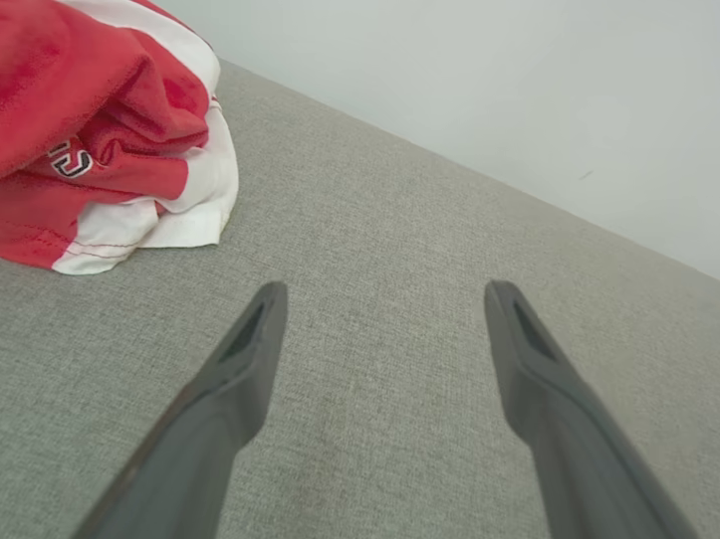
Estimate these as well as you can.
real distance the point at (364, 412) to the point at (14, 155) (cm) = 16.3
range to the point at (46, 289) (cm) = 20.1
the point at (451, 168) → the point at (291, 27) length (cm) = 28.3
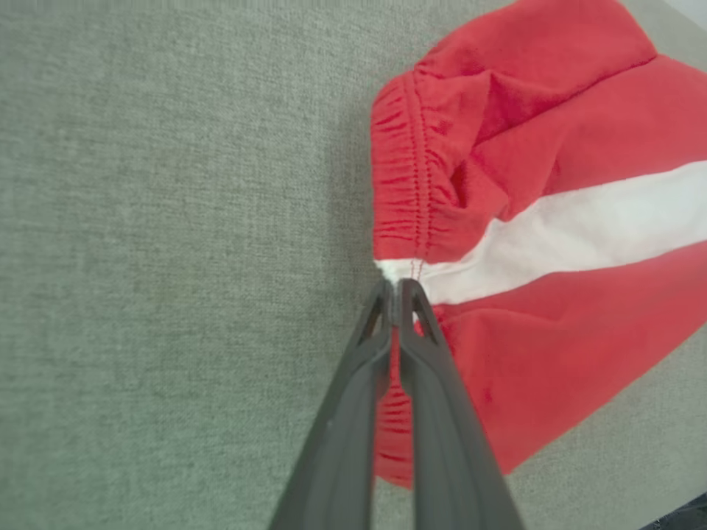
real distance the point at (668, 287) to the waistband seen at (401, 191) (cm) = 13.9
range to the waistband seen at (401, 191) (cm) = 11.3
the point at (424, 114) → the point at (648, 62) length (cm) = 13.2
